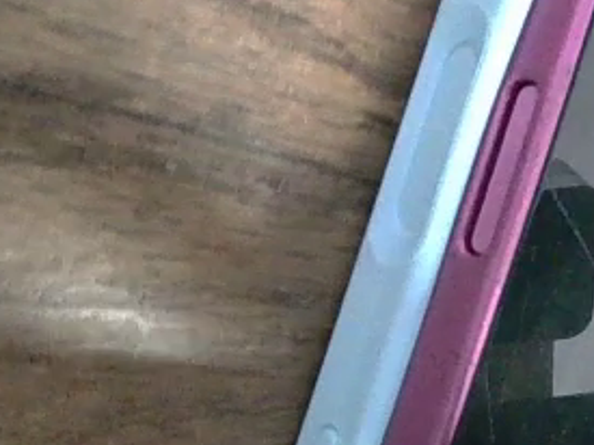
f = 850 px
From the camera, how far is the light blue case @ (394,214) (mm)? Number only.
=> 87
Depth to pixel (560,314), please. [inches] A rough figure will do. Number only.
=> 4
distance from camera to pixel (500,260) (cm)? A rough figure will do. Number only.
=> 8
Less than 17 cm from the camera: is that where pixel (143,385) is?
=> yes
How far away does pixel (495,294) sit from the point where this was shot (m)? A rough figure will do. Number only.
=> 0.08
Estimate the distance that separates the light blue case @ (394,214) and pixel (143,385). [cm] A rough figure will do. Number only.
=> 3
